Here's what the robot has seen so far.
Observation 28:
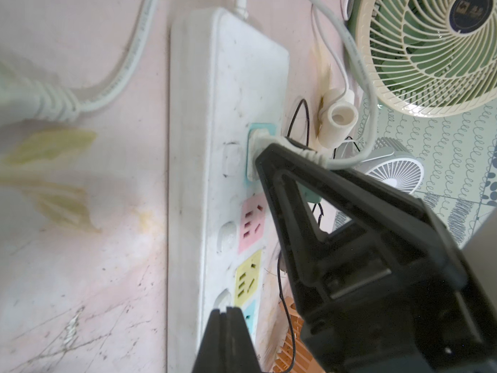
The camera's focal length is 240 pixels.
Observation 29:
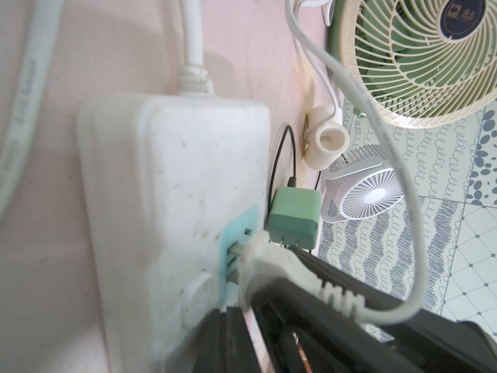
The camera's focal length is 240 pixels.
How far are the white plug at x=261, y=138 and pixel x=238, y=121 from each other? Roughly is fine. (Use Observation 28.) About 0.02 metres.
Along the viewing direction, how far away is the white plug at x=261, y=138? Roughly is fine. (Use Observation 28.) About 0.14 metres.
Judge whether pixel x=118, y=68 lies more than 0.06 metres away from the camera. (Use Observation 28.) Yes.
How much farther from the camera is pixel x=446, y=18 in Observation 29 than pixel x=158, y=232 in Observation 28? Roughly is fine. 0.17 metres.
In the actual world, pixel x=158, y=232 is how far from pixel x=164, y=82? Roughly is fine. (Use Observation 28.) About 0.07 metres.
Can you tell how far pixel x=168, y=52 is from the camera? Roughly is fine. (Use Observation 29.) About 0.08 metres.
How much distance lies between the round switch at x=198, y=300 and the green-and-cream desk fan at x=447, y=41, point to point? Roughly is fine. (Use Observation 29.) About 0.38 metres.
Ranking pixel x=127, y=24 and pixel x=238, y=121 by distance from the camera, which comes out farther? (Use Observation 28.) Pixel x=238, y=121.
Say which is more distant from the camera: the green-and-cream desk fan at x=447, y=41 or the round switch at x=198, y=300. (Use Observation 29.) The green-and-cream desk fan.
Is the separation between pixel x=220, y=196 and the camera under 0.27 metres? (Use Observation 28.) Yes.
